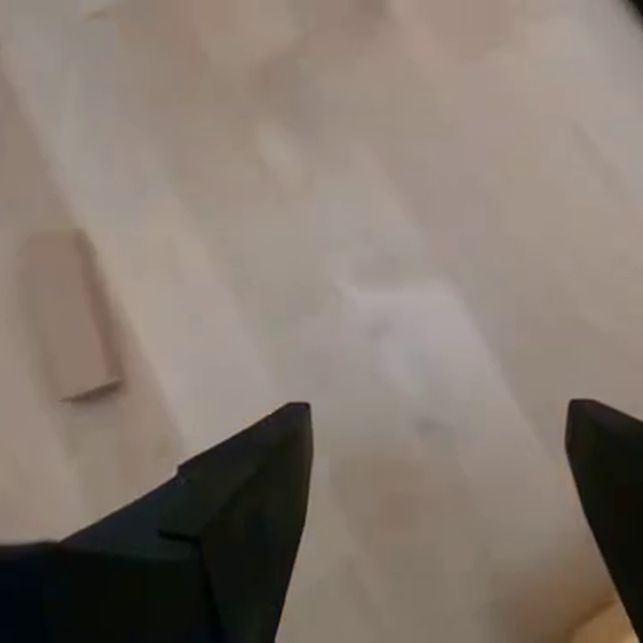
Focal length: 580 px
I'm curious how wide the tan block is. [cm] Somewhere near 3.6 cm.
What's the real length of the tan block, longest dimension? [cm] It's 8.3 cm long.
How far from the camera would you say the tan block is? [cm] Looks like 26.4 cm.
